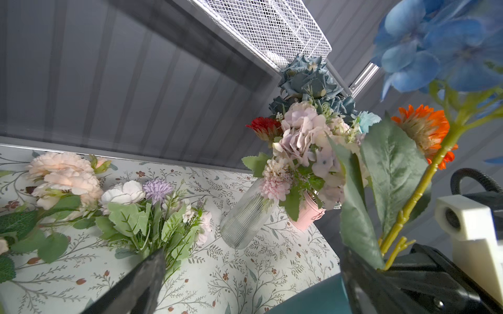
Horizontally, the loose bunches at (144,195) are offset from the gripper to the left.
The forward distance from the fingertips along the gripper's pointing direction to the loose bunches at (144,195) is 169 millimetres.
